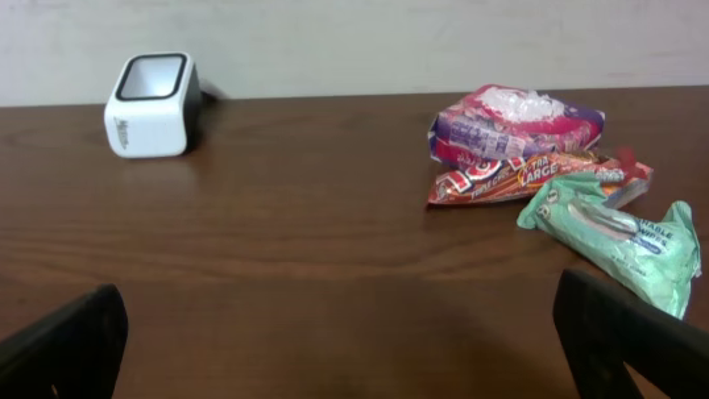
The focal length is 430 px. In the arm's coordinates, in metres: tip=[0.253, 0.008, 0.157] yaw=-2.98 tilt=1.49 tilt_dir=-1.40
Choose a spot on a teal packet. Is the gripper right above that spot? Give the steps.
Teal packet: at (645, 252)
Going straight down, the gripper lands: below the picture
Error right in the picture ≈ 0.197 m
Error up in the picture ≈ 0.145 m
Picture right, in the arm's axes = (cos(yaw), sin(yaw)) = (cos(-2.98), sin(-2.98)) = (-0.987, -0.161)
Picture up, in the arm's axes = (-sin(yaw), cos(yaw)) = (0.161, -0.987)
Move = error right × picture right + error up × picture up = 0.197 × (-0.987, -0.161) + 0.145 × (0.161, -0.987) = (-0.171, -0.175) m
New position = tip + move = (0.253, 0.008) + (-0.171, -0.175) = (0.082, -0.167) m
Length of the move = √((-0.171)² + (-0.175)²) = 0.245 m
Lined up (within 0.02 m)? 0.245 ≥ 0.02, so no
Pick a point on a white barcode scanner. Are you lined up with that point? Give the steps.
White barcode scanner: at (153, 104)
Going straight down, the gripper lands: below the picture
Error right in the picture ≈ -0.197 m
Error up in the picture ≈ 0.362 m
Picture right, in the arm's axes = (cos(yaw), sin(yaw)) = (cos(-2.98), sin(-2.98)) = (-0.987, -0.161)
Picture up, in the arm's axes = (-sin(yaw), cos(yaw)) = (0.161, -0.987)
Move = error right × picture right + error up × picture up = -0.197 × (-0.987, -0.161) + 0.362 × (0.161, -0.987) = (0.253, -0.326) m
New position = tip + move = (0.253, 0.008) + (0.253, -0.326) = (0.506, -0.318) m
Length of the move = √(0.253² + (-0.326)²) = 0.413 m
Lined up (within 0.02 m)? 0.413 ≥ 0.02, so no
